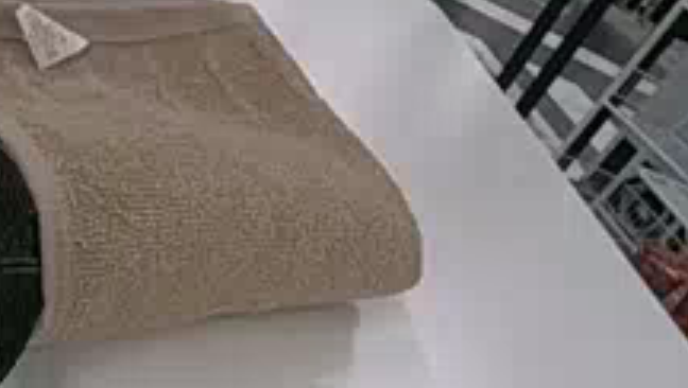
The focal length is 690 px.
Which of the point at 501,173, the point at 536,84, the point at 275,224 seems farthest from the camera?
the point at 536,84

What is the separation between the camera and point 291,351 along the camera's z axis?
0.872ft

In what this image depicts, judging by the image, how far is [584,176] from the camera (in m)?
2.86

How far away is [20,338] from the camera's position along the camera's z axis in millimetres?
175

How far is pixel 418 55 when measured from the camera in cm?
68.8

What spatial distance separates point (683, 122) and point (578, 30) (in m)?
0.60

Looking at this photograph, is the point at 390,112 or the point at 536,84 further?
the point at 536,84

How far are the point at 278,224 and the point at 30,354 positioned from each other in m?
0.09

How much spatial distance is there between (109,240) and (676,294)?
1.65 metres

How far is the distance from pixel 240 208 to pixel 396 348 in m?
0.11

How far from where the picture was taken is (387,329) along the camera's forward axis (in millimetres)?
308

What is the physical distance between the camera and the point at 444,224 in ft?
1.39

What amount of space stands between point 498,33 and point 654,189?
3483mm

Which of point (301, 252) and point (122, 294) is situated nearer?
point (122, 294)

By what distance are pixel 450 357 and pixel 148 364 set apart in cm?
14.6

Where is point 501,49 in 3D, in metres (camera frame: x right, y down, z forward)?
(1.058, -0.977, 4.951)

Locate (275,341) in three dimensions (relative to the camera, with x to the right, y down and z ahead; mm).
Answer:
(-27, 58, 265)

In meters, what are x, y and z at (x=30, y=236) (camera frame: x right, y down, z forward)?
(-0.086, 0.012, 0.182)

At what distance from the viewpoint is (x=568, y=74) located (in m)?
5.51

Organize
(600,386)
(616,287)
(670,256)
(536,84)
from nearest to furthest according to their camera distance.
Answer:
(600,386)
(616,287)
(670,256)
(536,84)

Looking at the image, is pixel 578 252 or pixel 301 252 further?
pixel 578 252

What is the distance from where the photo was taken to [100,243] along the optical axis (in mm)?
197

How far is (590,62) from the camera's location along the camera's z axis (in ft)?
20.61
